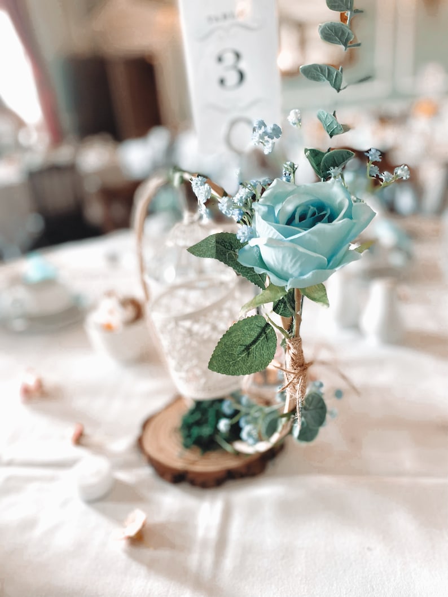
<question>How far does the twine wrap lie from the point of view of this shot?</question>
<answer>Roughly 16.2 inches.</answer>
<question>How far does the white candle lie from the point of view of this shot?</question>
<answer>Roughly 19.3 inches.</answer>
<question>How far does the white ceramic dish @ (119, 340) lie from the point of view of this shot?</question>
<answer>Roughly 25.6 inches.</answer>
